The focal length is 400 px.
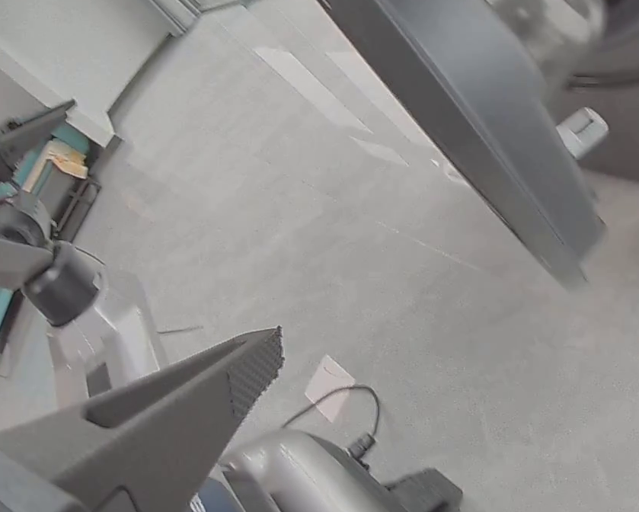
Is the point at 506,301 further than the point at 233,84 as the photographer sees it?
No

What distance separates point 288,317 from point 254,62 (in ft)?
4.479

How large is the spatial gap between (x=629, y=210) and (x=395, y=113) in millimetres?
629

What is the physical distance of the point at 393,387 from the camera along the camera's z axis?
2.235 ft

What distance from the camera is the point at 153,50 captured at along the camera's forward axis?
2956mm

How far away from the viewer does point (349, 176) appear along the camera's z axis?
3.169 feet

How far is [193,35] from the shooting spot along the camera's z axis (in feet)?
9.862

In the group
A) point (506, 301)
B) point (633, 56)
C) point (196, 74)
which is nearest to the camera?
point (633, 56)

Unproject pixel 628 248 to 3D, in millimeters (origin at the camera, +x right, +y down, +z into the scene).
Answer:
(433, 15, 464)

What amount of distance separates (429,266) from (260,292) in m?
0.468

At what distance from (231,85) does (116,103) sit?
6.079ft

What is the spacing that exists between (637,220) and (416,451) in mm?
492

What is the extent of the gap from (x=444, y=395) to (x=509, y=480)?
16.0 centimetres

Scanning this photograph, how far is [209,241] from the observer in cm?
130.4

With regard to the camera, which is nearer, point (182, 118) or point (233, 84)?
point (233, 84)

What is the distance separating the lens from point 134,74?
2.921m

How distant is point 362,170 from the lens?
93.8 centimetres

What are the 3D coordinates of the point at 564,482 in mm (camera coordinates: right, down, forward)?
(287, 322, 446)

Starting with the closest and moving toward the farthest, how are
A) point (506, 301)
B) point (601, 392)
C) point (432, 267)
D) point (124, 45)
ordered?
point (601, 392), point (506, 301), point (432, 267), point (124, 45)

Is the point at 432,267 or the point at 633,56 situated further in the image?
the point at 432,267

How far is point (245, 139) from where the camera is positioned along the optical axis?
1452mm

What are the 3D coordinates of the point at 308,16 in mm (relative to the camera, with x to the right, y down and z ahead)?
(-106, -1074, 1644)

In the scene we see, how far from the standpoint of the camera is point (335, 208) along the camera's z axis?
953mm
